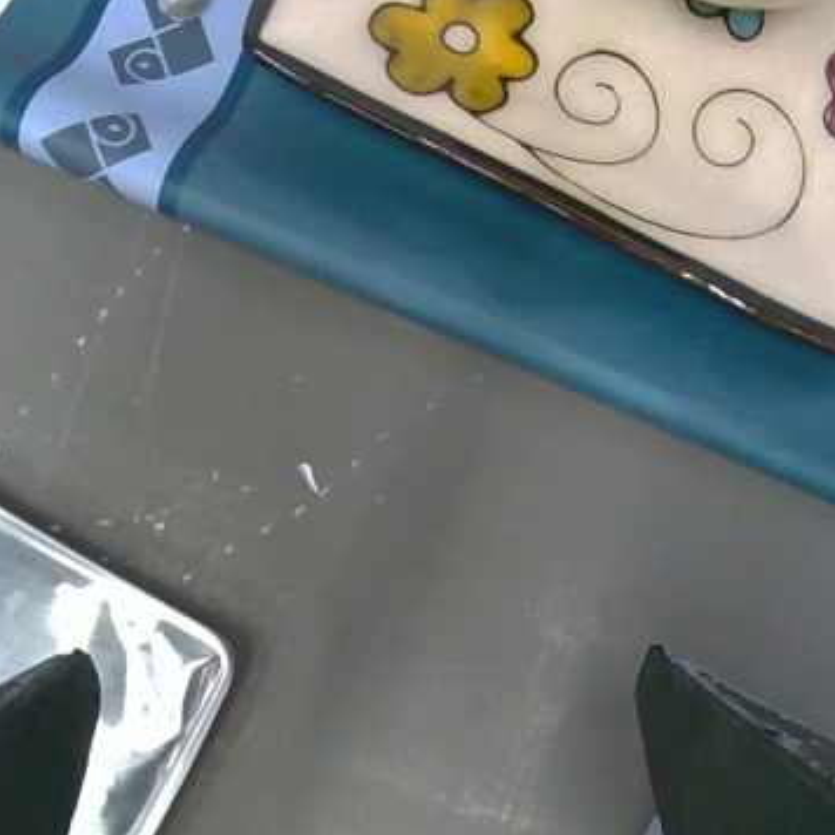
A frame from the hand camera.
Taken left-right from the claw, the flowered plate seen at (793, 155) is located 12 centimetres right.
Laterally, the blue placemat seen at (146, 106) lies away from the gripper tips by 7 centimetres left.
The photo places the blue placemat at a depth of 27 centimetres.
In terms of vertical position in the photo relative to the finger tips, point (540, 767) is further down.
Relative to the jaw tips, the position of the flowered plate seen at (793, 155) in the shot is higher.
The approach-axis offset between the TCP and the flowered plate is 18 centimetres.
